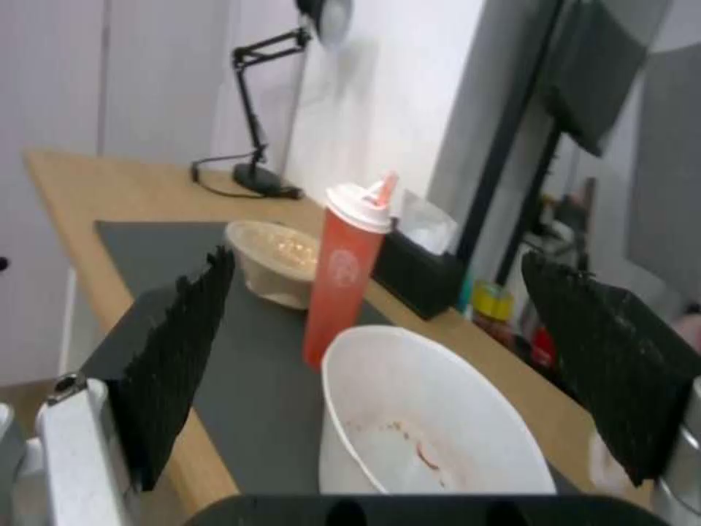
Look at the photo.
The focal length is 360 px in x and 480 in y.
Compared with pixel (423, 244), is pixel (412, 106) closer to the camera? (yes/no)
Answer: no
From the camera, how far is pixel (72, 25), in mm? Roughly is fine. Just the number.
Answer: 994
I wonder if pixel (557, 420) is further away from the camera than pixel (415, 288). (yes/no)
Answer: no
Kindly provide the distance between pixel (415, 288) and pixel (45, 225). [mm] Roughly is fine. Just the number.
Answer: 1162
Depth reading at pixel (45, 225), in mm? Roughly is fine. Just the number.
Answer: 1106
